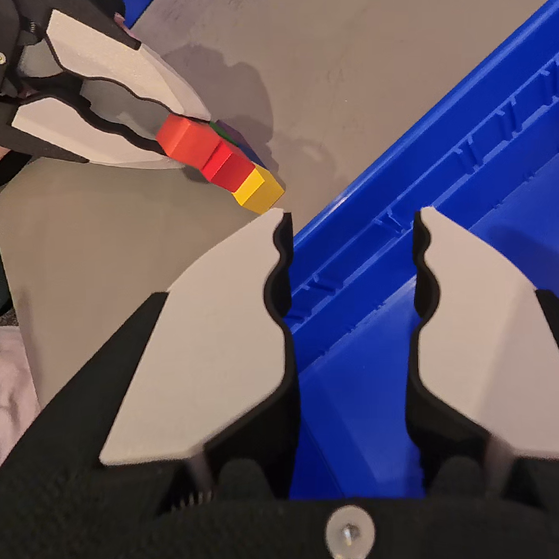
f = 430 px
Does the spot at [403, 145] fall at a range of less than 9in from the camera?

Yes.

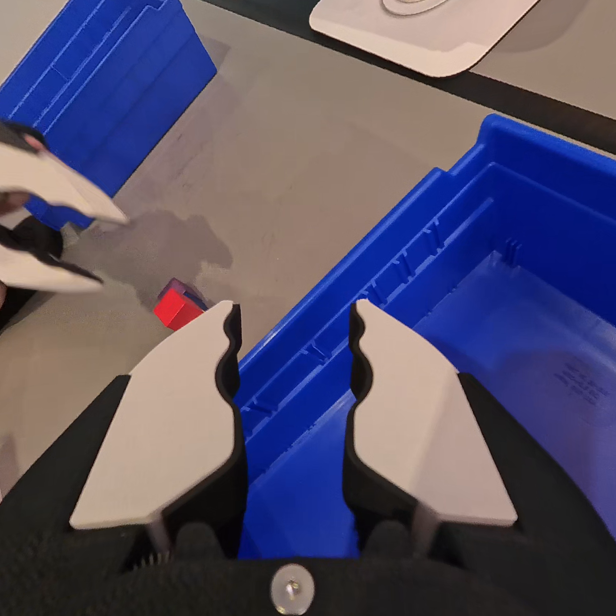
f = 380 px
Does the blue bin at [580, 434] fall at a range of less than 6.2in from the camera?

No.

